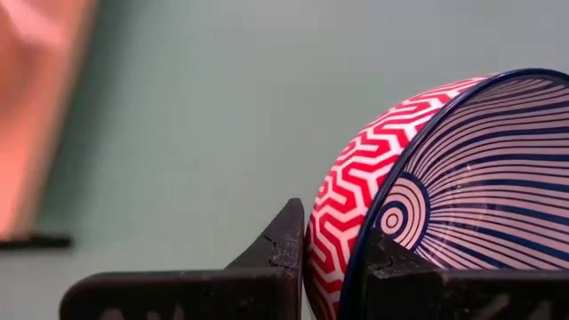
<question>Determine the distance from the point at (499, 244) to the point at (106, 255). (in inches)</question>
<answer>9.7 inches</answer>
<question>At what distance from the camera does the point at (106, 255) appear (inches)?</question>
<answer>8.3 inches</answer>
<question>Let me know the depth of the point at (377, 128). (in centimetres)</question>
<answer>8.9 centimetres</answer>
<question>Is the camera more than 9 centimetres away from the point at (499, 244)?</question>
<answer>Yep</answer>
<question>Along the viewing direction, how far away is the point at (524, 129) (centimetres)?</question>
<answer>11.8 centimetres</answer>
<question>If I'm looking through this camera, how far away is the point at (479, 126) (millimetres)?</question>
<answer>119 millimetres</answer>
